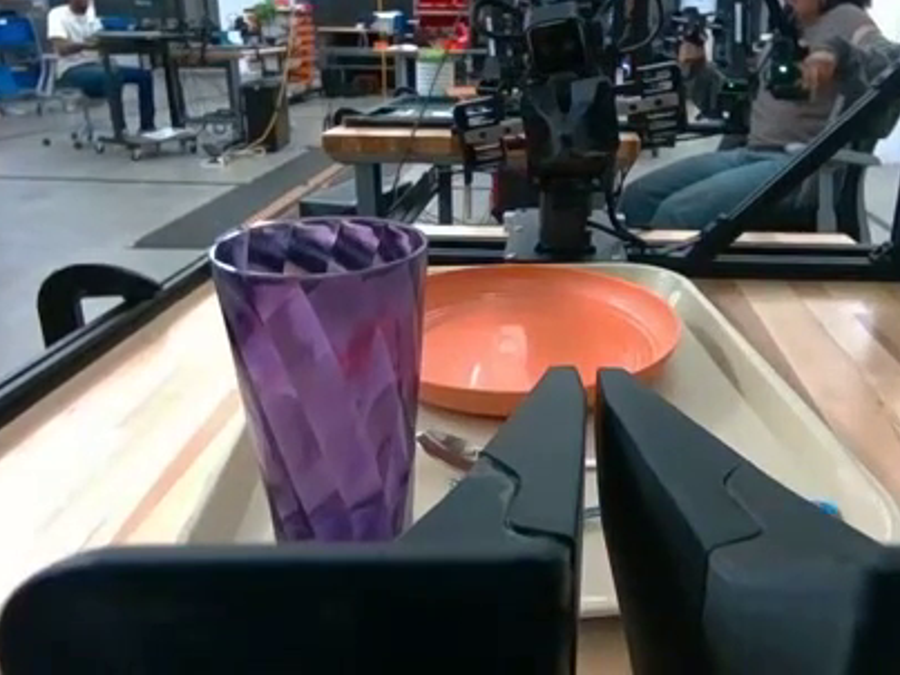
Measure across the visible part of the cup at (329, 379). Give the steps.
True span ≈ 7.1 cm
Endpoints: (240, 379), (418, 379)
Span in pixels = 418 − 240 = 178 px
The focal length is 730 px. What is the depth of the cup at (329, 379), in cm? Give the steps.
Depth = focal length × true span / span in pixels = 730 × 7.1 / 178 = 29.1 cm
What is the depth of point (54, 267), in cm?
322.5
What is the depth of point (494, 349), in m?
0.56
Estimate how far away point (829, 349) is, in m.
0.60
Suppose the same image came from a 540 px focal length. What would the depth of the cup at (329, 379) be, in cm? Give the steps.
Depth = focal length × true span / span in pixels = 540 × 7.1 / 178 = 21.5 cm
